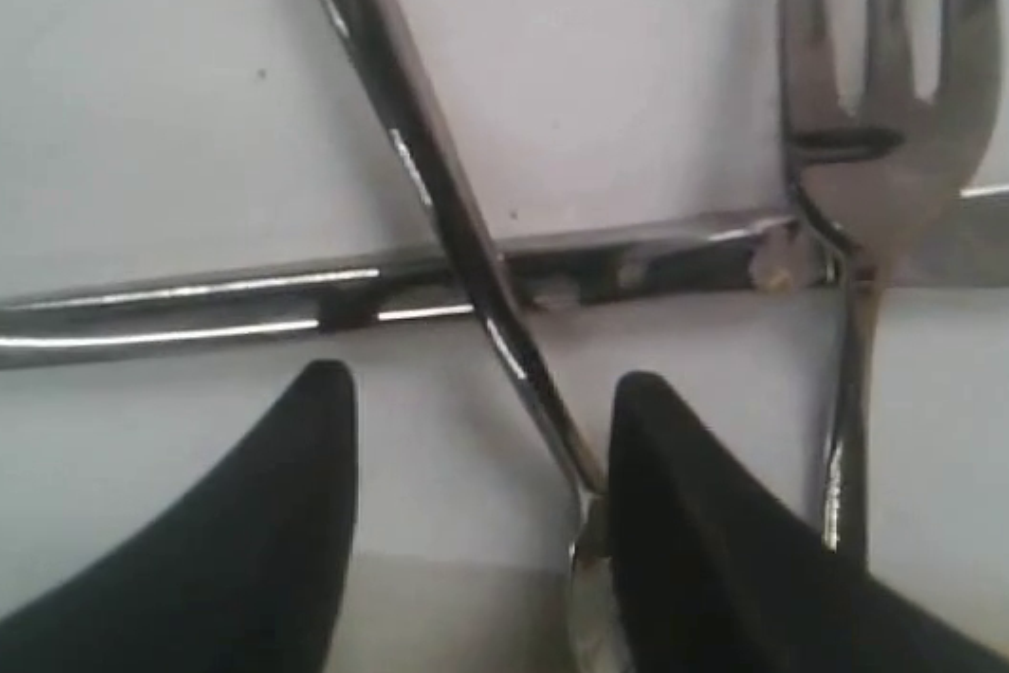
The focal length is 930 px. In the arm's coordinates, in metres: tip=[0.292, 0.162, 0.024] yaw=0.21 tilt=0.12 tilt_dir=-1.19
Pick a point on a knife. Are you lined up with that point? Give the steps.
Knife: at (1008, 234)
Going straight down, the gripper lands at: (478, 408)
Error right in the image ≈ 0.069 m
Error up in the image ≈ 0.029 m
Image right, in the arm's axes = (cos(yaw), sin(yaw)) = (cos(0.21), sin(0.21)) = (0.978, 0.208)
Image up, in the arm's axes = (-sin(yaw), cos(yaw)) = (-0.208, 0.978)
Move = error right × image right + error up × image up = 0.069 × (0.978, 0.208) + 0.029 × (-0.208, 0.978) = (0.061, 0.043) m
Goal = tip + move = (0.292, 0.162) + (0.061, 0.043) = (0.353, 0.205) m
Length of the move = √(0.061² + 0.043²) = 0.075 m
Lined up (within 0.02 m)? 0.075 ≥ 0.02, so no
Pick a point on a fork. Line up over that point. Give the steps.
Fork: at (877, 165)
Going straight down, the gripper lands at: (478, 408)
Error right in the image ≈ 0.049 m
Error up in the image ≈ 0.039 m
Image right, in the arm's axes = (cos(yaw), sin(yaw)) = (cos(0.21), sin(0.21)) = (0.978, 0.208)
Image up, in the arm's axes = (-sin(yaw), cos(yaw)) = (-0.208, 0.978)
Move = error right × image right + error up × image up = 0.049 × (0.978, 0.208) + 0.039 × (-0.208, 0.978) = (0.040, 0.048) m
Goal = tip + move = (0.292, 0.162) + (0.040, 0.048) = (0.332, 0.210) m
Length of the move = √(0.040² + 0.048²) = 0.062 m
Already lined up (within 0.02 m)? 0.062 ≥ 0.02, so no
